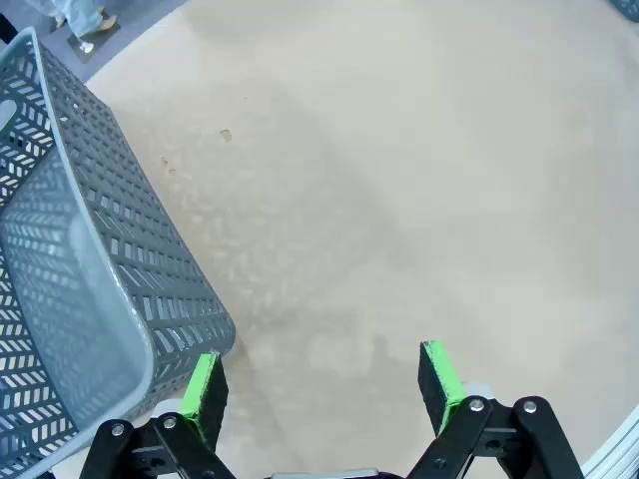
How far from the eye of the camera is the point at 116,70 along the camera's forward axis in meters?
0.316

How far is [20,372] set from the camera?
23.2 cm

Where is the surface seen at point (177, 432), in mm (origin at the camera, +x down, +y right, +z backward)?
(50, -37, -79)

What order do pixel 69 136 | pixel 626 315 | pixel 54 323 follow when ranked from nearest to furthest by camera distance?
pixel 69 136 → pixel 626 315 → pixel 54 323

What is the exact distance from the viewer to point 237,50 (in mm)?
295

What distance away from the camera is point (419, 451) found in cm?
22.3

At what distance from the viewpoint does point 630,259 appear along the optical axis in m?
0.221

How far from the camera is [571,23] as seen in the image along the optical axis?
260 mm

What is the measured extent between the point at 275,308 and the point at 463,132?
0.641ft

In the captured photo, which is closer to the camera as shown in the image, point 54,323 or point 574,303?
point 574,303

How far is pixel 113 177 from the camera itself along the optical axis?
0.699 feet

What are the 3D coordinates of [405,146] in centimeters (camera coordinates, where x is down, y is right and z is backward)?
(-7.1, 6.5, -26.0)

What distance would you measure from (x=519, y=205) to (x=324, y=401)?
0.666 ft

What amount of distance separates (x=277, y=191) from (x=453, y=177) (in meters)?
0.132

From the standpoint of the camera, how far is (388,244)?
0.821ft

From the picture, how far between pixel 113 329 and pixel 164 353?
16.3 centimetres

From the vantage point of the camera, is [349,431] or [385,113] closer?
[349,431]

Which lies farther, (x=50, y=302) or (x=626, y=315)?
(x=50, y=302)

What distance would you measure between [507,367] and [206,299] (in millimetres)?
220

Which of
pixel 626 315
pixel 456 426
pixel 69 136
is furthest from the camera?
pixel 626 315

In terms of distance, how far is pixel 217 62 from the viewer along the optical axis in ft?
0.971

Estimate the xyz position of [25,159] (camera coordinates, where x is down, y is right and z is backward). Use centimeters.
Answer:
(-8.7, -31.2, -28.6)

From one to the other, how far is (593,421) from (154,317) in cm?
32.4
